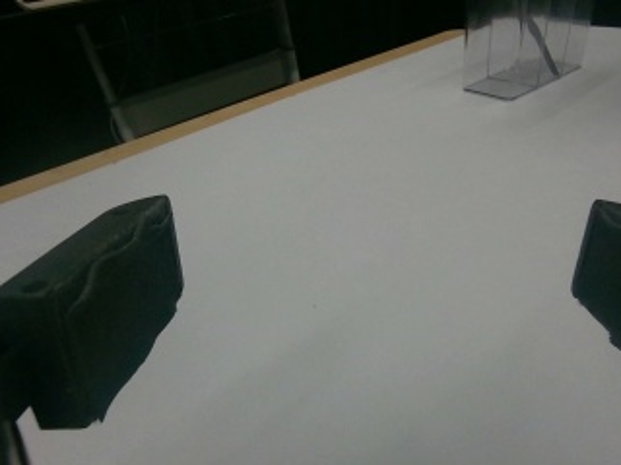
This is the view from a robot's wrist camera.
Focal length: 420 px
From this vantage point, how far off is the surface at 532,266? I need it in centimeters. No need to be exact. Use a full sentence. From the viewpoint of this photo, the surface at 532,266 is 21 centimeters away.
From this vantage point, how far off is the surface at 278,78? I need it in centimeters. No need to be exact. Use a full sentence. From where the picture was taken, the surface at 278,78 is about 198 centimeters away.
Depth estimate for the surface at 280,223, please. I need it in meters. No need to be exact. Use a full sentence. Relative to the camera, the surface at 280,223 sits at a depth of 0.28 meters.
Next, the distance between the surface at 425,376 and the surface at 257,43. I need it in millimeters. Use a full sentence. In the real scene, the surface at 425,376 and the surface at 257,43 are separated by 2016 millimeters, point to point.
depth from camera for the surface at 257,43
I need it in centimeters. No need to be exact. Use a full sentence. The camera sees the surface at 257,43 at a depth of 194 centimeters.
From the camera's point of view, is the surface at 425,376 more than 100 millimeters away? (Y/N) Y
